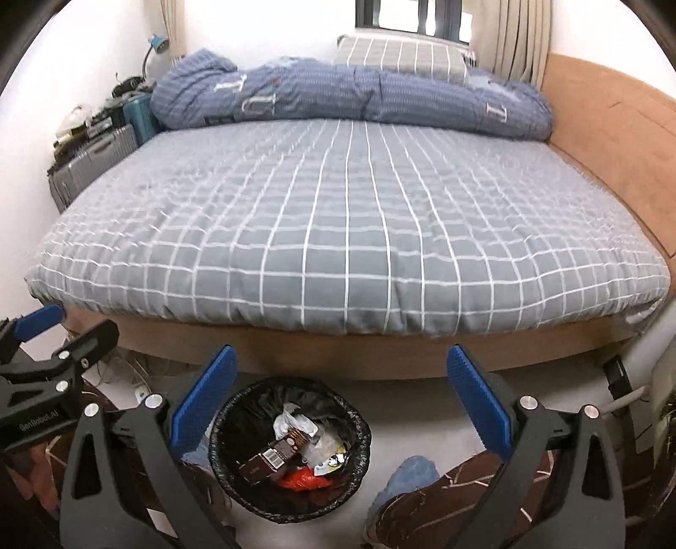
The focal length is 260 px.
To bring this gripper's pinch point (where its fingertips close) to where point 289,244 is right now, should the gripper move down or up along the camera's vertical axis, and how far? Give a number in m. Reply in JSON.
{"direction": "up", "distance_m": 0.074}

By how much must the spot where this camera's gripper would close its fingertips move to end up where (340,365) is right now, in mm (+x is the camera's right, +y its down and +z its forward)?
(-7, 111, 282)

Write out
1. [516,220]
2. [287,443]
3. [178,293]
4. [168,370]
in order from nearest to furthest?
[178,293] < [516,220] < [287,443] < [168,370]

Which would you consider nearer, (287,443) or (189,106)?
(287,443)

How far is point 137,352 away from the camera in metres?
0.697

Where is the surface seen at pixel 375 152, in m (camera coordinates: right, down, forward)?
(0.077, -0.298, 0.580)

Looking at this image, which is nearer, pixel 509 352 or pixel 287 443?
pixel 509 352

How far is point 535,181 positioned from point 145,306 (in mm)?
900

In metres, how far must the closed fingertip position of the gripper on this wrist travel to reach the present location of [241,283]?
0.205

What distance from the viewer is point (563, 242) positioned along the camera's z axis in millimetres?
331

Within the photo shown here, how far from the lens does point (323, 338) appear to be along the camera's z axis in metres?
0.348

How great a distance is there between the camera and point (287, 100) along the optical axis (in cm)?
80.0

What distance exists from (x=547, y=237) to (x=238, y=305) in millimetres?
487

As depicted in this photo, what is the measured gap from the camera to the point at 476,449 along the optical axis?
53.9 centimetres

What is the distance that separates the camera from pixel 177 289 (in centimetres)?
28.7

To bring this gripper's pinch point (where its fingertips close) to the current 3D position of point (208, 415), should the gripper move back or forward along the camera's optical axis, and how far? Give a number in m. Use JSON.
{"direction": "back", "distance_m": 0.051}

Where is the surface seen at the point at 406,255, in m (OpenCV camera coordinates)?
(0.075, -0.024, 0.308)

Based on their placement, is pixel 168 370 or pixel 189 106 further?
pixel 189 106

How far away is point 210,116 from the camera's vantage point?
0.854 m

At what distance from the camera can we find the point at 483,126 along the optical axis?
0.855m

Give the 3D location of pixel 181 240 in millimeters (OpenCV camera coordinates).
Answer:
(-232, -51, 318)

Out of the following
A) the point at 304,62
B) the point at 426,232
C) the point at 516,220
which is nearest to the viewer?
the point at 426,232

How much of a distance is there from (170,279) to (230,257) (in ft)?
0.308

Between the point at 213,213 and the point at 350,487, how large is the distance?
1.633 ft

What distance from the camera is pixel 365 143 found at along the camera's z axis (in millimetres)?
651

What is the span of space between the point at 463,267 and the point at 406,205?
14.4 cm

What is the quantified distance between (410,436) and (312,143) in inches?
32.76
